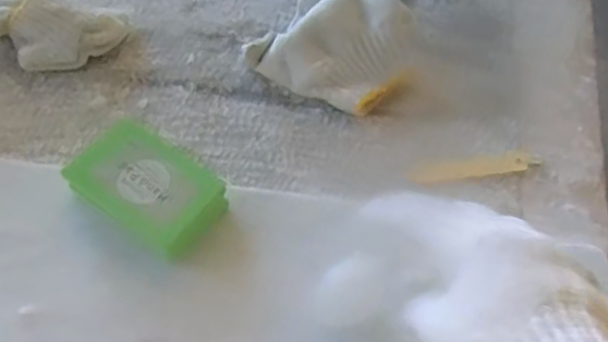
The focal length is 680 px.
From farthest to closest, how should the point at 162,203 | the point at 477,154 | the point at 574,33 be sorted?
the point at 574,33 → the point at 477,154 → the point at 162,203

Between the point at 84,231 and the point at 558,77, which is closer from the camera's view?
the point at 84,231

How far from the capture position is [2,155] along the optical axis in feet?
1.650

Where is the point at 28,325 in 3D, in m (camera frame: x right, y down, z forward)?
(-0.172, 0.097, 0.431)

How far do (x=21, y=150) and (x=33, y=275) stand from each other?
0.338 feet

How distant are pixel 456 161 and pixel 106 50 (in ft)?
0.933

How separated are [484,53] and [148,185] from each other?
11.22 inches

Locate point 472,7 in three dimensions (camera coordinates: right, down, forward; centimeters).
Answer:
(14.3, -14.0, 57.8)

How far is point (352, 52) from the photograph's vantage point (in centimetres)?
51.0

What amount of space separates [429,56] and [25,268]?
1.094 ft

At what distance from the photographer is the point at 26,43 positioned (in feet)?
1.738

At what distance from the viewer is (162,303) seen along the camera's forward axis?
0.438 metres

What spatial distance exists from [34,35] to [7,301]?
20.3 cm

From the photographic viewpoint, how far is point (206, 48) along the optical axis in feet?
1.809

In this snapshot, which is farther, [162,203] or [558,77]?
[558,77]

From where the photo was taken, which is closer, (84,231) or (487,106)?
(84,231)

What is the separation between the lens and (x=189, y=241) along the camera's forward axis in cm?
44.7

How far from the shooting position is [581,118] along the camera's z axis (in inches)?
20.65

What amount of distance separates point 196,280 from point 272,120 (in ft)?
0.464

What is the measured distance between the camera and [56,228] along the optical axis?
466 mm

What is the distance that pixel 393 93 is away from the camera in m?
0.522

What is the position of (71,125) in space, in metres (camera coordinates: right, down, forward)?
(-0.174, -0.034, 0.517)

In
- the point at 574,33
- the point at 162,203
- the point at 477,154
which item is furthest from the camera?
the point at 574,33
